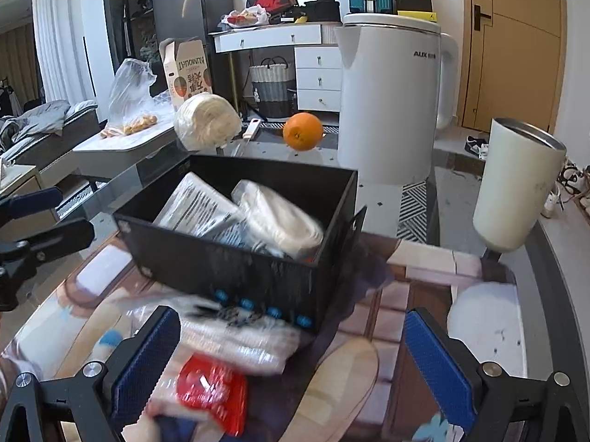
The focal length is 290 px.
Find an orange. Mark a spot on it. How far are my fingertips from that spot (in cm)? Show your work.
Where the fingertips would meet: at (295, 311), depth ≈ 12.9 cm
Orange: at (303, 130), depth ≈ 41.9 cm
Ahead = object depth − fingertip depth = 41.9 − 12.9 = 29.0 cm
Right of the fingertips ≈ 1.5 cm
Down from the fingertips ≈ -19.5 cm
Distance = √(ahead² + right² + down²) = √(29.0² + 1.5² + (-19.5)²) = 35.0 cm
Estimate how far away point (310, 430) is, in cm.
14.0
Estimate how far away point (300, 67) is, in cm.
171.7
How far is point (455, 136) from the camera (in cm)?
177.5
